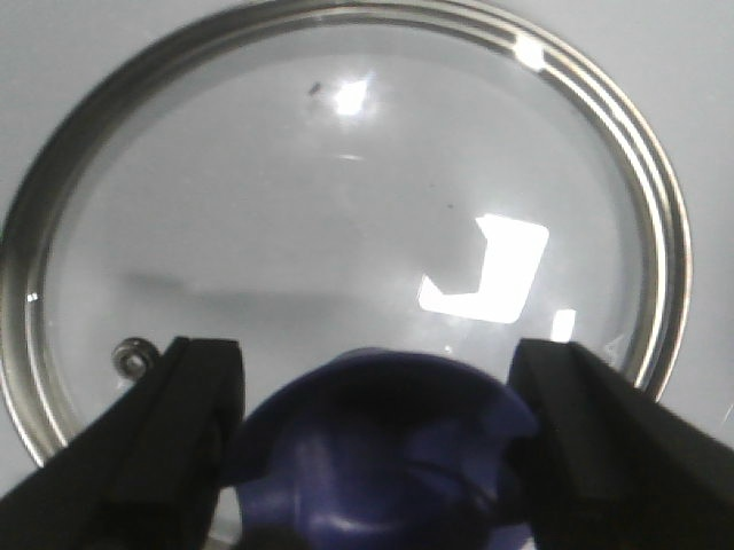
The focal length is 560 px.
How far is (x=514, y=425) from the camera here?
0.300 ft

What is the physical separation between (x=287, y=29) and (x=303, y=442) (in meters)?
0.09

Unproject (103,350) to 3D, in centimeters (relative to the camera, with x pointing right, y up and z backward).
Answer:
(-6.7, -2.6, -14.4)

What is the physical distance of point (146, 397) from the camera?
8.8cm

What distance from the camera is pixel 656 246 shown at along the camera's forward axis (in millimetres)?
151

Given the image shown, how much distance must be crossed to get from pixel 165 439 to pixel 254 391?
7.5cm

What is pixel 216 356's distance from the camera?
0.10 meters

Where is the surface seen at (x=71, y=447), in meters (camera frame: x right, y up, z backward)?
(-0.040, -0.027, -0.076)

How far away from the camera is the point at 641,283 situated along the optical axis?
0.16 metres

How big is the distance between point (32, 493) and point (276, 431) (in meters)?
0.03

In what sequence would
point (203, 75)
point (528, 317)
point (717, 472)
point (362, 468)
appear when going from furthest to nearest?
point (528, 317)
point (203, 75)
point (362, 468)
point (717, 472)

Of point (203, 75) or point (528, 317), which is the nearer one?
point (203, 75)

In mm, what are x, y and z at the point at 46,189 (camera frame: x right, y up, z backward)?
(-72, 13, -127)

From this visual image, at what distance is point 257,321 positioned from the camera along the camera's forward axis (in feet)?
0.48

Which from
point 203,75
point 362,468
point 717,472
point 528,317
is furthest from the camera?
point 528,317

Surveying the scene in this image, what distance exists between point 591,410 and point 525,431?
0.035 feet

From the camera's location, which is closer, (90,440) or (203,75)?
(90,440)

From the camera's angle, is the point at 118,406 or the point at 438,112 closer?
the point at 118,406

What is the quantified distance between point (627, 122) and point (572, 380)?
0.236 ft

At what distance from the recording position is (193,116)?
126 millimetres

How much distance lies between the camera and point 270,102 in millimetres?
127

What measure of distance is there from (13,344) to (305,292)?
7.1 cm

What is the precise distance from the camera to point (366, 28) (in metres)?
0.12
